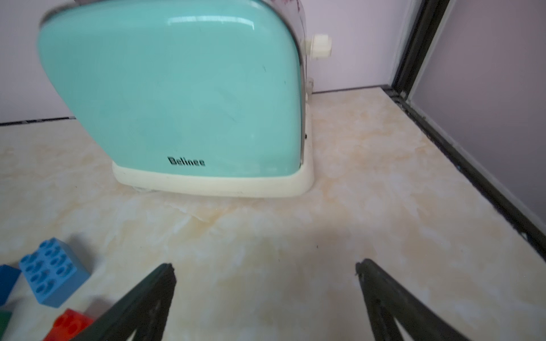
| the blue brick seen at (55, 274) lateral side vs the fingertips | Left. |
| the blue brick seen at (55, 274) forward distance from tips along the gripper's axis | 5.5 cm. |
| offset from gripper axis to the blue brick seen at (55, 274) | Left 20.1 cm / down 7.8 cm. |
